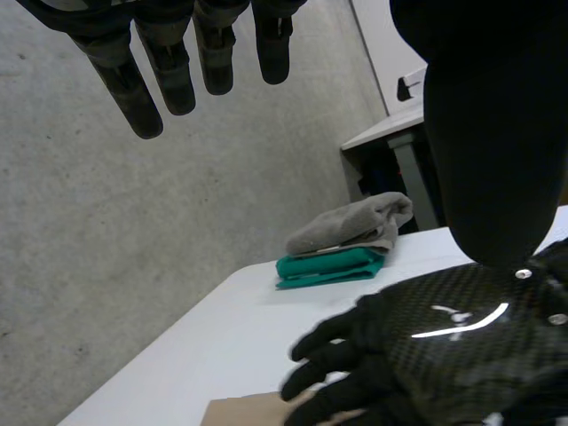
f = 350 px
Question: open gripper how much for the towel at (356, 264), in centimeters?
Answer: 5 centimeters

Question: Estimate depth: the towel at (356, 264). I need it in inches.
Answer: 24 inches

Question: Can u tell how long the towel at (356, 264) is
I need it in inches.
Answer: 8 inches

